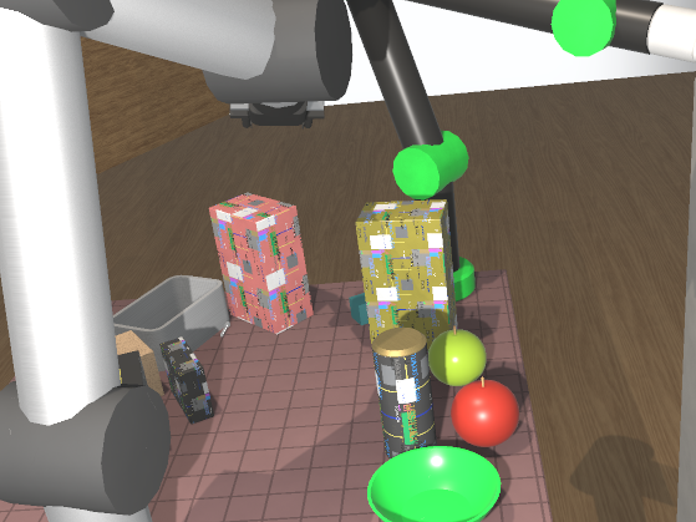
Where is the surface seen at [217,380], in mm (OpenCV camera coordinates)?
(-158, 145, 1115)

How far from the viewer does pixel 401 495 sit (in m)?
0.860

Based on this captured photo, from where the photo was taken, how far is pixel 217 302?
1.223 m

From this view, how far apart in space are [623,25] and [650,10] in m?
0.031

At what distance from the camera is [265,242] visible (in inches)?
45.46

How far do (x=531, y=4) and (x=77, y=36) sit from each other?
0.536 metres

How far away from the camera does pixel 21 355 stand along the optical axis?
0.671 meters

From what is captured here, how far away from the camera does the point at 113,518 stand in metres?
0.710

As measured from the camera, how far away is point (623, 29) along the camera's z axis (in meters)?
0.952

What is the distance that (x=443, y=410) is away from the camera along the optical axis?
0.994 meters

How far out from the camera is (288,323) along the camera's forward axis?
1.211 m

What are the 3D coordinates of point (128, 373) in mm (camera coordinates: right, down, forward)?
(-230, 118, 975)

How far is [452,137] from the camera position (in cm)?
118.3

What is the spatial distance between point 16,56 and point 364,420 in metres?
0.539

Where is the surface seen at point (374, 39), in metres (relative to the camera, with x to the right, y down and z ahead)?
(0.032, -0.271, 1.128)

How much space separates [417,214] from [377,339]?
220 mm
